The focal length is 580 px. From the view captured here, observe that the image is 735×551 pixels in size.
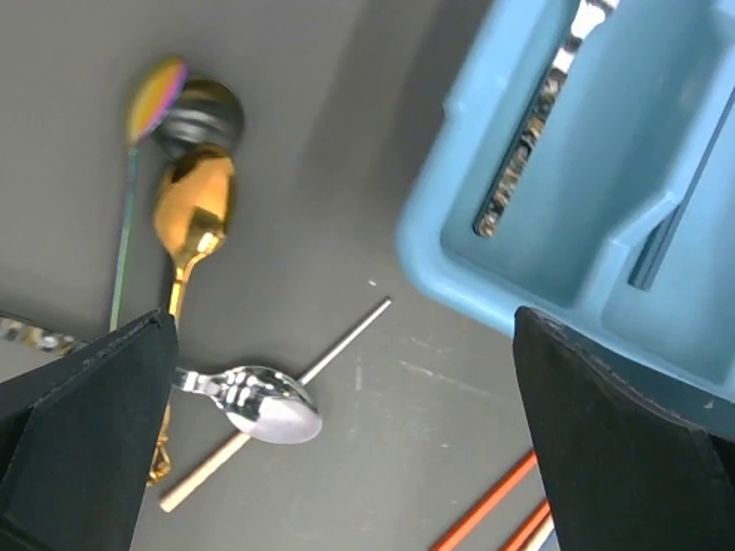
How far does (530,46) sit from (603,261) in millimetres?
139

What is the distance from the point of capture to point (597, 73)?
37.4 centimetres

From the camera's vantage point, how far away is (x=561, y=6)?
1.177 feet

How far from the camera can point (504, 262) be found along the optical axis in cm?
37.4

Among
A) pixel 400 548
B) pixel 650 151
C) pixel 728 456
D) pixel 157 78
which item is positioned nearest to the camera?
pixel 728 456

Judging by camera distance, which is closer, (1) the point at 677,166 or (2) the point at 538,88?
(1) the point at 677,166

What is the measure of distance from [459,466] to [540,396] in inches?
11.05

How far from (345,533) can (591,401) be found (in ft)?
1.033

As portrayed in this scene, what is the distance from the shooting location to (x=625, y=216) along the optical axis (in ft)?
1.100

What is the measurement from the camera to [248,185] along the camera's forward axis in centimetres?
33.8

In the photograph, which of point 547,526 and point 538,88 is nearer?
point 538,88

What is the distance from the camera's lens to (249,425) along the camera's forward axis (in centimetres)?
33.5

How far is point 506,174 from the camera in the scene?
363mm

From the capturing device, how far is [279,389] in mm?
335

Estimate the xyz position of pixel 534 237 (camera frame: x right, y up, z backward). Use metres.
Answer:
(0.106, 0.025, -0.376)

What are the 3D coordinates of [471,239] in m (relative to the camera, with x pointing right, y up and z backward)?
(0.065, 0.023, -0.367)

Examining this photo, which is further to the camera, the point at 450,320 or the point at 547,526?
the point at 547,526

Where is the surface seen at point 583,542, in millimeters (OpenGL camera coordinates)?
(39, -49, -110)

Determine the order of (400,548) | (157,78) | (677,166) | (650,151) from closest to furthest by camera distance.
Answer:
(157,78)
(677,166)
(650,151)
(400,548)

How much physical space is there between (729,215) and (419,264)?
26.9 centimetres

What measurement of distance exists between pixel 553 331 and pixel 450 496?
0.300 meters

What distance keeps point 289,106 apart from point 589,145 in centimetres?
19.3

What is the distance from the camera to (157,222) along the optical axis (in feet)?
1.028
